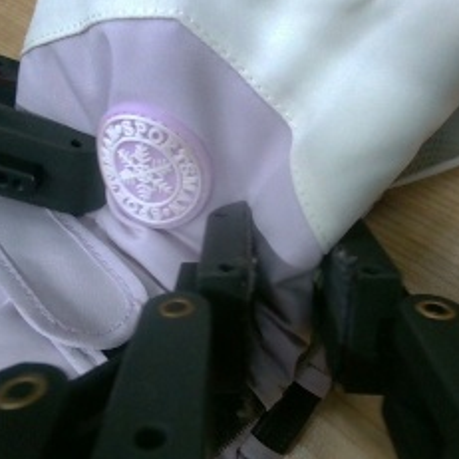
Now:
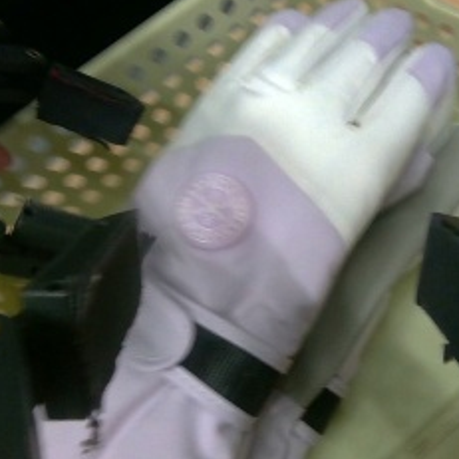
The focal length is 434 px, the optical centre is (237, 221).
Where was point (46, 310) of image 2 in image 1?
on the gripper
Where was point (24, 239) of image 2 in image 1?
moved
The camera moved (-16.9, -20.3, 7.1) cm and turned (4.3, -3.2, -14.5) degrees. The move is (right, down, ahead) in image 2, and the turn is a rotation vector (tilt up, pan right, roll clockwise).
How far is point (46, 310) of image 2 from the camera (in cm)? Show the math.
Same point in image 1: it moves with the camera, so can't triangulate
Depth by eye ≈ 6.5 cm
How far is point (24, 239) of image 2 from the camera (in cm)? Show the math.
Same point in image 1: it moved, so can't triangulate
Depth by eye ≈ 9.9 cm
